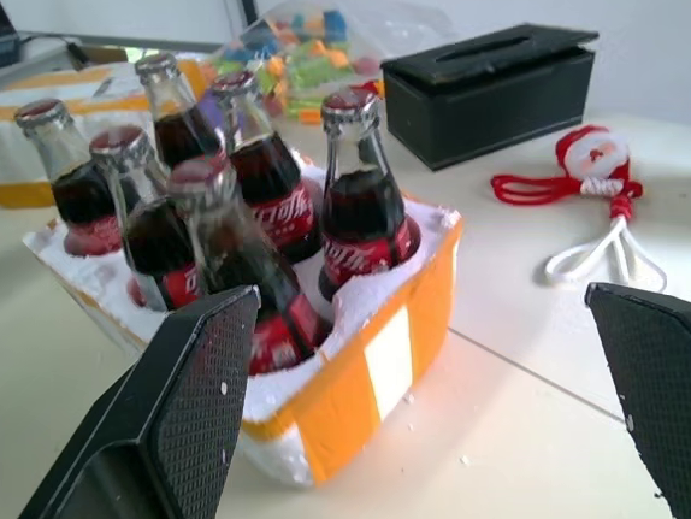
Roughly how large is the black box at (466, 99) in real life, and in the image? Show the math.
Real span ≈ 24.0 cm
Endpoints: (388, 121), (591, 66)
Apparent span = √((591 - 388)² + (121 - 66)²) = 210 px
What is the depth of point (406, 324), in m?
0.265
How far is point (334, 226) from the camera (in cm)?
26.2
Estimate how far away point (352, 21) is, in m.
0.678
